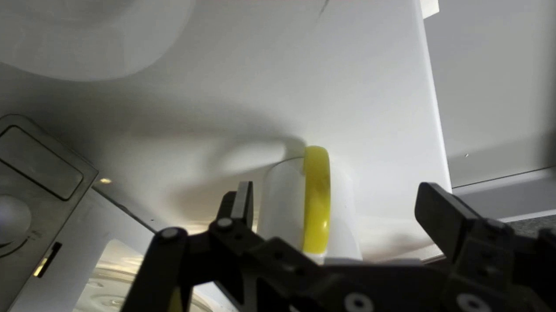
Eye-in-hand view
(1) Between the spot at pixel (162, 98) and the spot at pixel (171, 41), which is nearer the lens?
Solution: The spot at pixel (171, 41)
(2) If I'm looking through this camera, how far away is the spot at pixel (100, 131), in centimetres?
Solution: ~24.3 centimetres
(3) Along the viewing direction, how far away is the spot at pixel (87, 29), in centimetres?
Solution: ~17.3 centimetres
